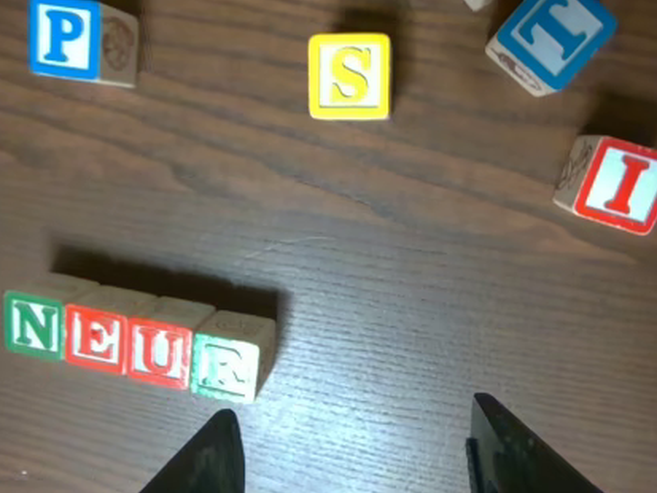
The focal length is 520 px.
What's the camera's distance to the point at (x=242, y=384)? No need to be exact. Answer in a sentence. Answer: The range from the camera to the point at (x=242, y=384) is 23 centimetres.
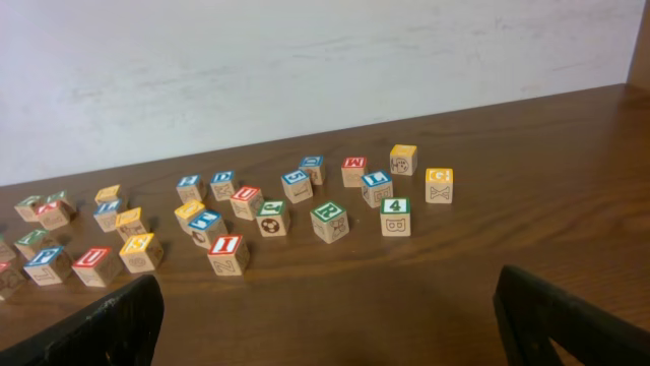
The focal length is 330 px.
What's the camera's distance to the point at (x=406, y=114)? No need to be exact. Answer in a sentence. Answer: The range from the camera to the point at (x=406, y=114) is 61 centimetres.
